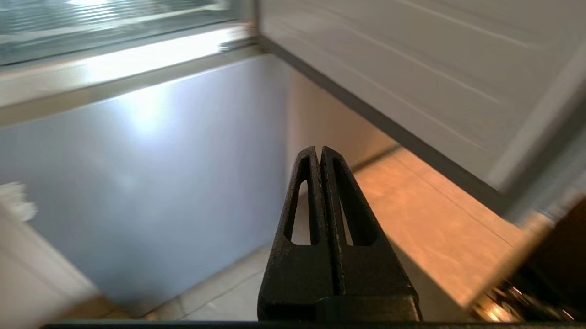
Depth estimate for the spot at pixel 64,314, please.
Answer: roughly 0.829 meters
